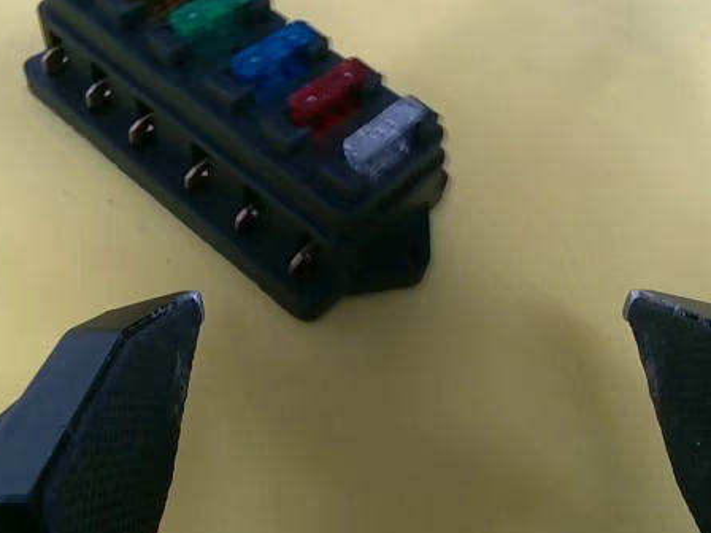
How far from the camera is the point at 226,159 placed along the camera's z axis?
0.419 feet

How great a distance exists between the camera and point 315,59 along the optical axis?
132 mm

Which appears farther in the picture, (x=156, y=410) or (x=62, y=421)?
(x=156, y=410)

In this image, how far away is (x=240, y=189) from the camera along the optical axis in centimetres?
13.1

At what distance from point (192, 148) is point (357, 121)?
37 millimetres

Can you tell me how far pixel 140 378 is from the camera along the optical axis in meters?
0.077

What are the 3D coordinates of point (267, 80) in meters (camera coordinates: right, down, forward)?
(-0.018, -0.039, 0.129)

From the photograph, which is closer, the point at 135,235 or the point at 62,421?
the point at 62,421

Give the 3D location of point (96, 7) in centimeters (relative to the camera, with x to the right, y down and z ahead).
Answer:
(-5.6, -5.6, 13.5)

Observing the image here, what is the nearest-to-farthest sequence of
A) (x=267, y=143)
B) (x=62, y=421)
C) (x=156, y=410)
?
(x=62, y=421)
(x=156, y=410)
(x=267, y=143)

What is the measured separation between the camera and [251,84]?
0.127 m

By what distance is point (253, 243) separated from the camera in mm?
131

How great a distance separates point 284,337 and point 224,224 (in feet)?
0.089

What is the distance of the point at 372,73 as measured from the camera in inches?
4.93

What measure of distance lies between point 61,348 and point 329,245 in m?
0.058

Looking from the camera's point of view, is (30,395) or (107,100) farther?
(107,100)

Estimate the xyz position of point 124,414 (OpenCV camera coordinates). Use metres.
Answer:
(-0.027, 0.017, 0.072)

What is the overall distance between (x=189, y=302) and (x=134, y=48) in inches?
2.56

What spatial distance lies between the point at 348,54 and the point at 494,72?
42 mm

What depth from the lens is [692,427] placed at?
0.085 meters

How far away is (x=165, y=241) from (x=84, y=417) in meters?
0.078

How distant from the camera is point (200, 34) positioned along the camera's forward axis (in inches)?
5.13

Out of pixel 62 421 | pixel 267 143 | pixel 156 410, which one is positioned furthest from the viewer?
pixel 267 143
